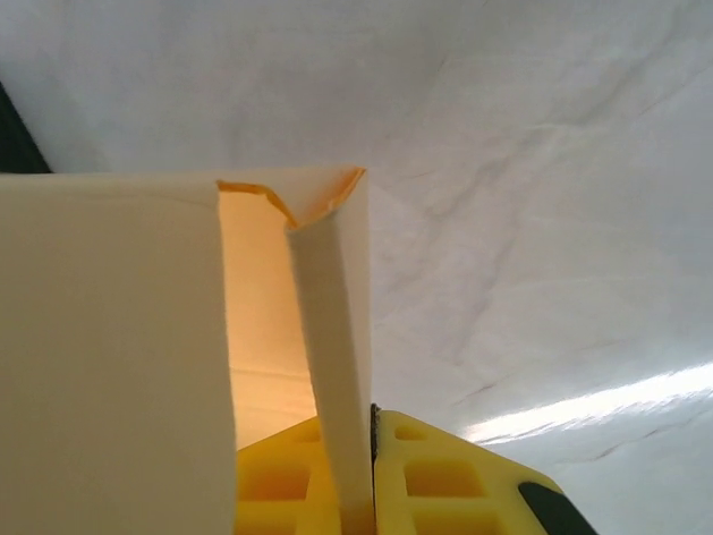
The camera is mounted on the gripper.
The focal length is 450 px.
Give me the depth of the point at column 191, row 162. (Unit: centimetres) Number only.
24.1
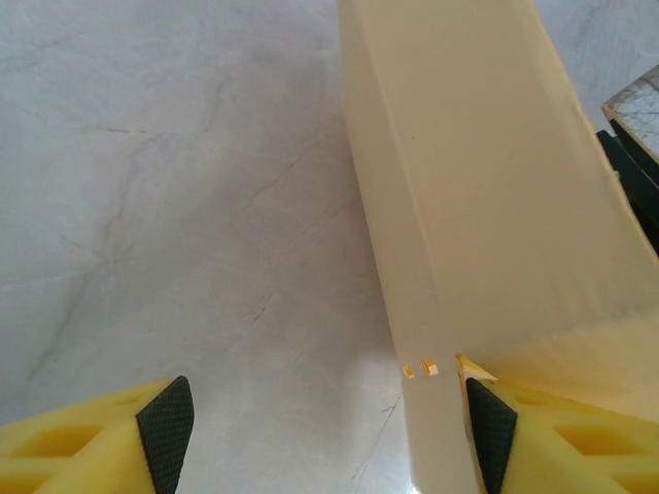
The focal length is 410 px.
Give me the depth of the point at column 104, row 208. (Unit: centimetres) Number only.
18.5
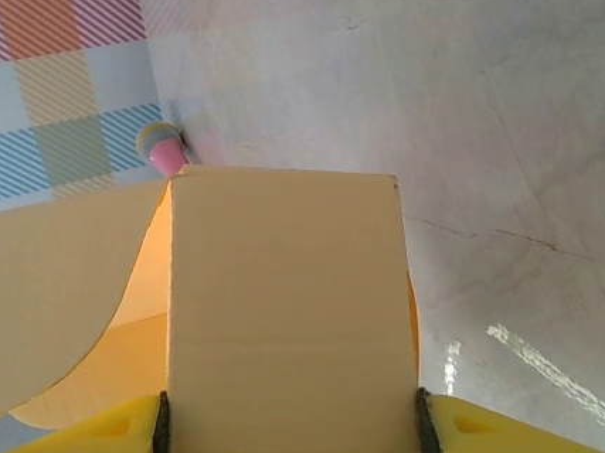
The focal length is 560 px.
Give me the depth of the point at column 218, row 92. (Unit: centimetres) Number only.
45.4
